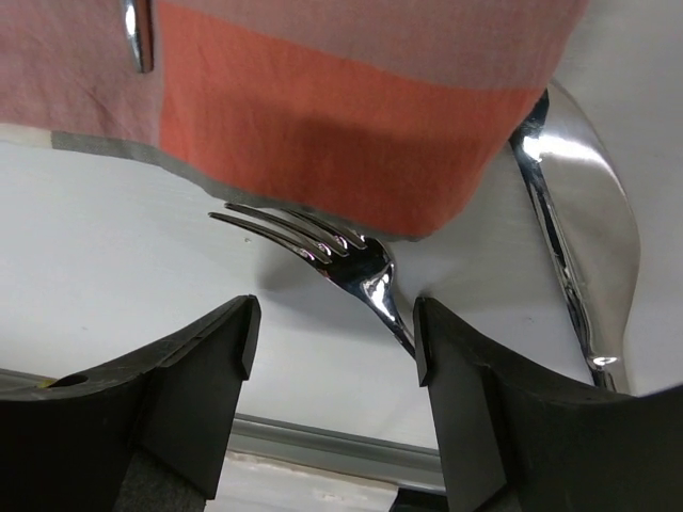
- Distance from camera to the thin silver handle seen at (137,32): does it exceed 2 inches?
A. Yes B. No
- A
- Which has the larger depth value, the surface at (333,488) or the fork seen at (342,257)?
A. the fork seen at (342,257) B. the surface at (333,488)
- B
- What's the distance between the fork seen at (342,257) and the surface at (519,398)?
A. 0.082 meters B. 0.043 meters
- A
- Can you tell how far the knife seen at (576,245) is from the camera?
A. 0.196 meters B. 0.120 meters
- B
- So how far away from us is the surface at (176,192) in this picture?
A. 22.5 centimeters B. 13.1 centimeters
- B
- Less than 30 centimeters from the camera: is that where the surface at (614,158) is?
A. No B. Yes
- B
